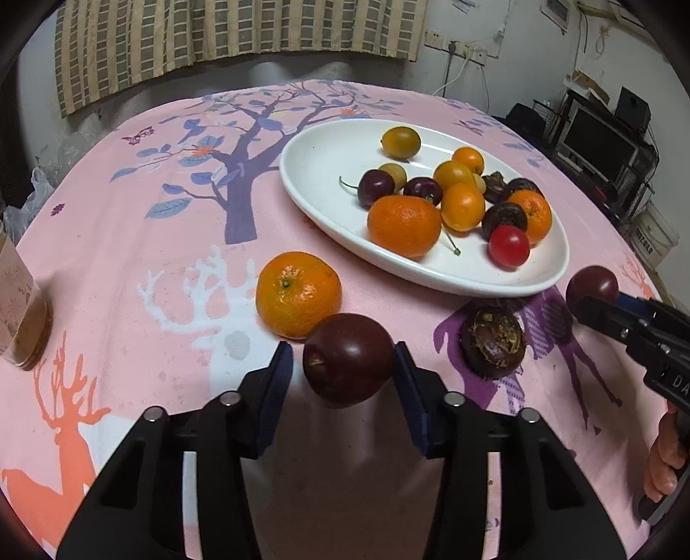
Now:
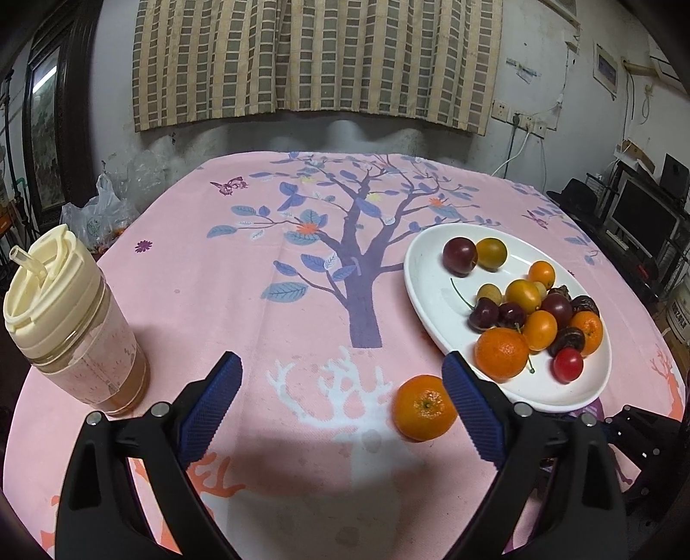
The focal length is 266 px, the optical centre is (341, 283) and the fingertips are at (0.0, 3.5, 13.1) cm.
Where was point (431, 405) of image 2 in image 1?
[291, 282]
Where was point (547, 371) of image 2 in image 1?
[483, 256]
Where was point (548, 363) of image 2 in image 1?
[483, 247]
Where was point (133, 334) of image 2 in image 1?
[33, 281]
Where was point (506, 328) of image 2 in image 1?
[405, 195]
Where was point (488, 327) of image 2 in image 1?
[381, 197]
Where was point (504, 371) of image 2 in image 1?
[402, 238]
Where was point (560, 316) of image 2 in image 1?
[494, 202]
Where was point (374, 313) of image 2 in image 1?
[250, 207]
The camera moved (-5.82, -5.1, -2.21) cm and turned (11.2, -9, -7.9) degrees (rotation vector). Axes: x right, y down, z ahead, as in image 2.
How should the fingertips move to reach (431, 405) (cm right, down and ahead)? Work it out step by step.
Match in image 1: (291, 282)
Lens distortion: too large to triangulate
Depth by eye ≈ 13.8 cm
Right of the camera ≈ 5.3 cm
Down from the camera ≈ 7.1 cm
From the fingertips = (right, down, depth) - fingertips = (5.3, 7.1, 13.8) - (0.0, 3.5, 13.1) = (5.3, 3.6, 0.7) cm
Between the fingers? no
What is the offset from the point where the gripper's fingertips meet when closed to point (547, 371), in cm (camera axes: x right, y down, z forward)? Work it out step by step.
Match in image 1: (483, 256)
Lens distortion: too large to triangulate
Depth by eye ≈ 17.6 cm
Right of the camera ≈ 18.7 cm
Down from the camera ≈ 8.0 cm
From the fingertips = (right, down, depth) - fingertips = (18.7, 8.0, 17.6) - (0.0, 3.5, 13.1) = (18.7, 4.5, 4.5) cm
Between the fingers? no
